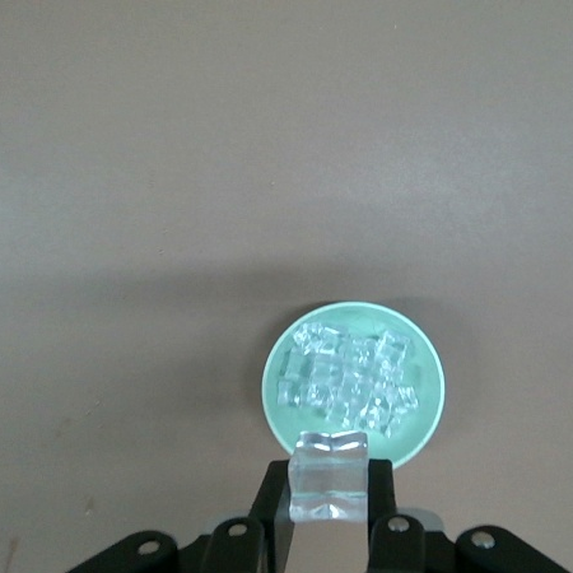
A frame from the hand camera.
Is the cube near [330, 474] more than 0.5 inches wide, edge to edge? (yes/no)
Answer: Yes.
